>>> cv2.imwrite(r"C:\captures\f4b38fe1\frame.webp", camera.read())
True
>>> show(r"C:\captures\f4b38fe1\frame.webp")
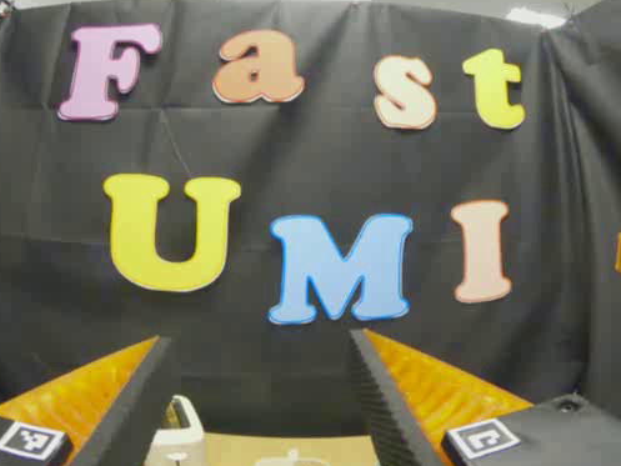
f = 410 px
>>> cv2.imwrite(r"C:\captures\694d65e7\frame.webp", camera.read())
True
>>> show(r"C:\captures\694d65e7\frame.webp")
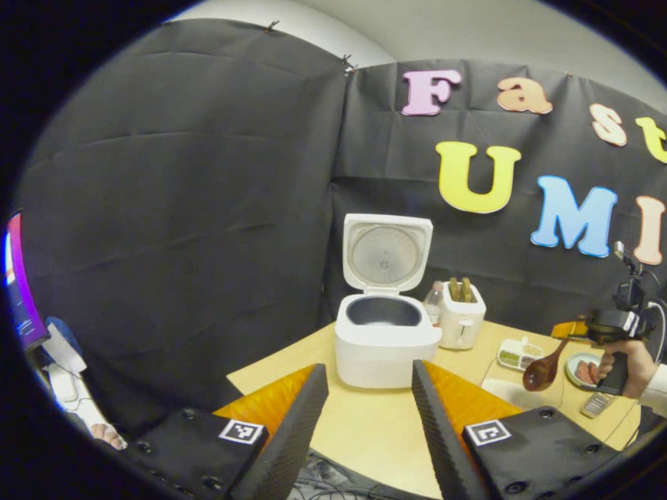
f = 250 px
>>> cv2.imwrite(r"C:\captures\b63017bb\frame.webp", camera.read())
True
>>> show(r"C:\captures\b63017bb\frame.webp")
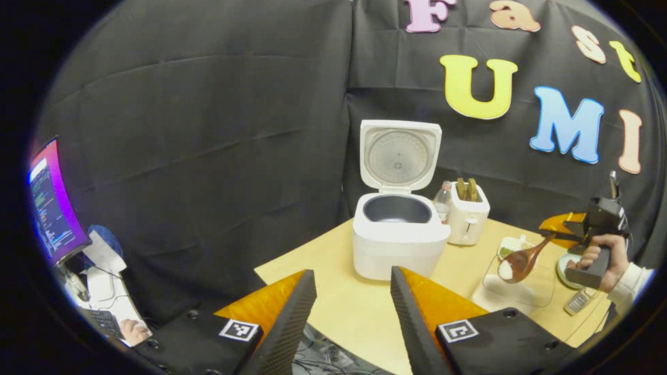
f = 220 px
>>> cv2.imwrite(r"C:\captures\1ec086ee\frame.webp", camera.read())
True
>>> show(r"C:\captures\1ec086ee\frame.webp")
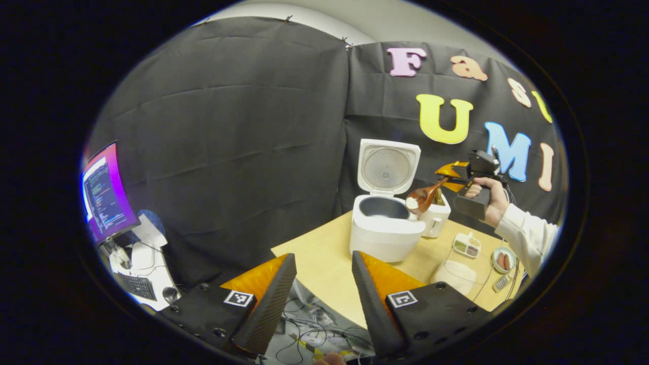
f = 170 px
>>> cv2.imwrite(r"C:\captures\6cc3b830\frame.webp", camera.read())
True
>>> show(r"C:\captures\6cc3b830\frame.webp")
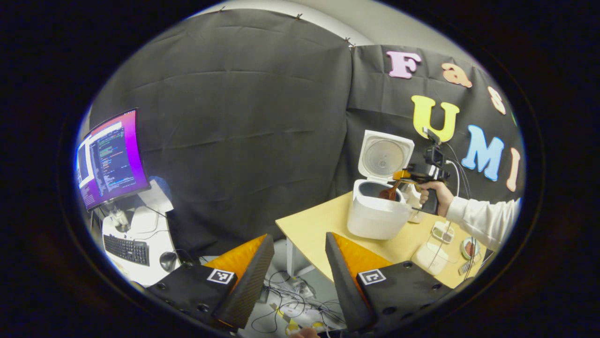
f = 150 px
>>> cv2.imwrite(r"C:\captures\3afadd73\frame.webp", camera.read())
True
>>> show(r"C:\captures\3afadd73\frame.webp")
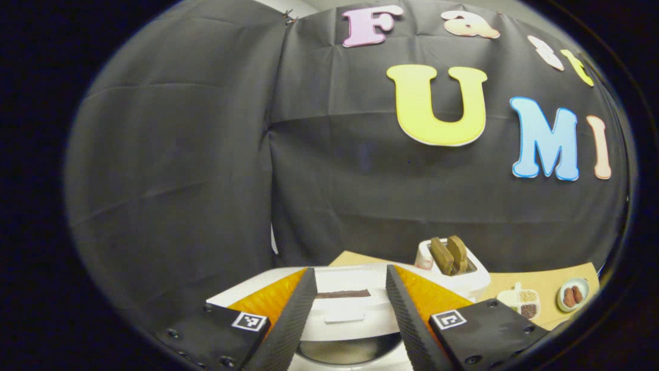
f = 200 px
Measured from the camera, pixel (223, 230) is 24.7 inches away.
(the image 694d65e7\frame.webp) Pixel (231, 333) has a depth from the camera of 39.6 inches.
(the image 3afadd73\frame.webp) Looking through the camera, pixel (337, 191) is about 24.8 inches away.
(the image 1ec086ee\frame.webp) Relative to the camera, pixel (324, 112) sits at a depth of 42.3 inches.
